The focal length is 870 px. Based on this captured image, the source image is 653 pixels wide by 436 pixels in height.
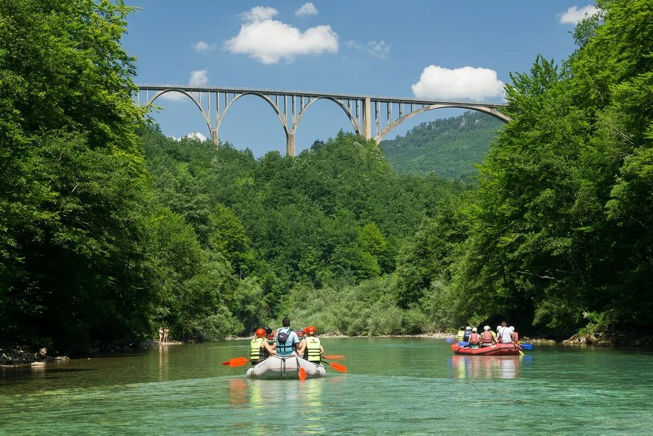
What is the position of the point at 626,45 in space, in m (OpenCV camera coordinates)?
(12.65, -7.27, 36.69)

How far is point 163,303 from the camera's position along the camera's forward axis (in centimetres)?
5494

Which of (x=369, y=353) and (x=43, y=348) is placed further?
(x=369, y=353)

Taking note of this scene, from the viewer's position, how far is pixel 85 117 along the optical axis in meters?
37.1

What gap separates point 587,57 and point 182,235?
31.4 metres

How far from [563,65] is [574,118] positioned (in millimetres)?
11297

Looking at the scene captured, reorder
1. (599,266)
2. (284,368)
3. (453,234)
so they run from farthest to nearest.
(453,234) > (599,266) > (284,368)

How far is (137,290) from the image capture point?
43.1m

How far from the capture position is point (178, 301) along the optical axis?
5994cm

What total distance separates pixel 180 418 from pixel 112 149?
22.8 metres

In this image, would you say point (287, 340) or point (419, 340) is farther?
point (419, 340)

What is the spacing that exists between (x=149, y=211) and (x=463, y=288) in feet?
78.5

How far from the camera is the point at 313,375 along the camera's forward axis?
25.4m

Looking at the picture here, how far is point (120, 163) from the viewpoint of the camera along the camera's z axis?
33.4 m

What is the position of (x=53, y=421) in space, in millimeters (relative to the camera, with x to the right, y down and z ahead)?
(-5294, 3932, 16859)

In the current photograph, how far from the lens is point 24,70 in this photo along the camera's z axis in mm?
30469

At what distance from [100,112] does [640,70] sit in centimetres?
2319

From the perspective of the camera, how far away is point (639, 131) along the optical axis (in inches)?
1396

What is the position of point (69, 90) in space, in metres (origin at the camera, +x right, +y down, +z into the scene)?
(-10.11, -5.02, 34.16)

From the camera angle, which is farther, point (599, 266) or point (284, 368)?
point (599, 266)

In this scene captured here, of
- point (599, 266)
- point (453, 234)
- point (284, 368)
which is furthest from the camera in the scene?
point (453, 234)

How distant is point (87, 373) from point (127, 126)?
52.5 ft

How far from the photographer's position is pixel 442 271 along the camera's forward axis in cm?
7638
